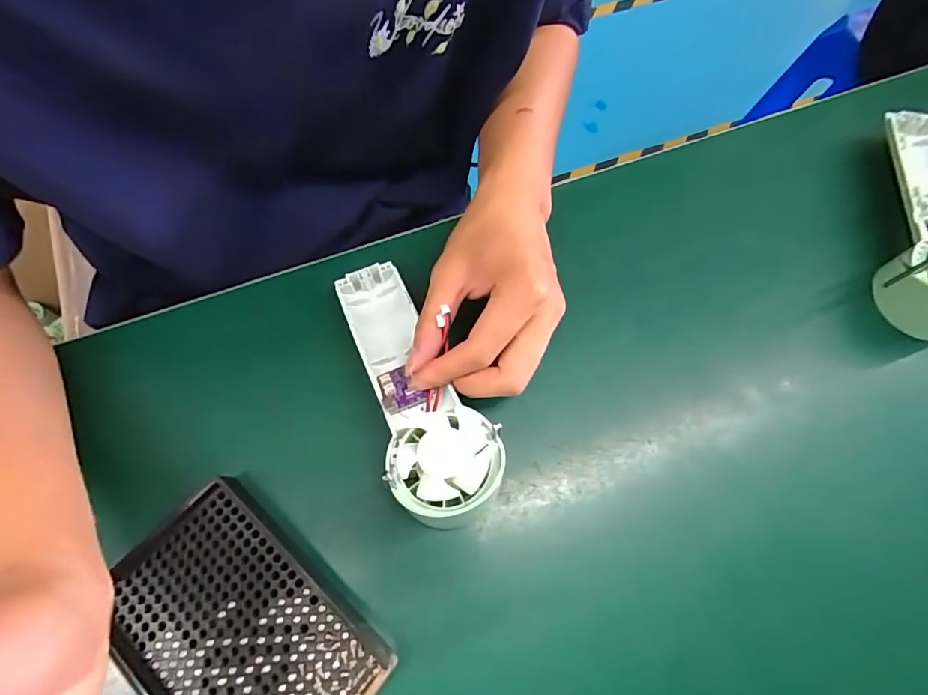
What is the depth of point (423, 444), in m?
0.276
